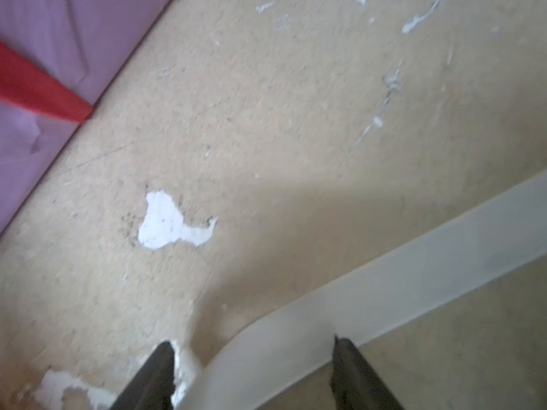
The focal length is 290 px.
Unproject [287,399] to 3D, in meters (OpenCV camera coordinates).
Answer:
(0.004, 0.061, 0.103)

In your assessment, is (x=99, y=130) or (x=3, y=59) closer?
(x=3, y=59)

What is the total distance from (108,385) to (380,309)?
10.2 cm

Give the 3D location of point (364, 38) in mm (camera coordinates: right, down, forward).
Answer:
(33, -58, 110)

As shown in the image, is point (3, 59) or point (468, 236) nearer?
point (3, 59)

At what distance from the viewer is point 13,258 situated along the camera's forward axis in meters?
0.115

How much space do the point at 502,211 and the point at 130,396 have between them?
12.1 centimetres

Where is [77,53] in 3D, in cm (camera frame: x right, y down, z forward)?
(-6.6, -4.8, 9.2)

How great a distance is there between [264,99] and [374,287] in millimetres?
74

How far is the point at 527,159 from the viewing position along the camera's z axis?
10.3 centimetres

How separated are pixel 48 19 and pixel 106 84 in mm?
32

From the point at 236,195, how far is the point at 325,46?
63 millimetres

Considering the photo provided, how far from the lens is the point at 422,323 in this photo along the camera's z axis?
10.2 centimetres

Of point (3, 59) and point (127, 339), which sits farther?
point (127, 339)

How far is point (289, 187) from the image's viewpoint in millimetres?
109

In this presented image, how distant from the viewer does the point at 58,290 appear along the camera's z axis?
11.2cm

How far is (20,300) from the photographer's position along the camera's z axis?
11.3cm

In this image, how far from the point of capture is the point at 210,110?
0.113 metres

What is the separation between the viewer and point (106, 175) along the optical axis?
0.114 meters

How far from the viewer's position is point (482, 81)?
10.6cm

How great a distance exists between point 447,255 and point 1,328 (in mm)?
170
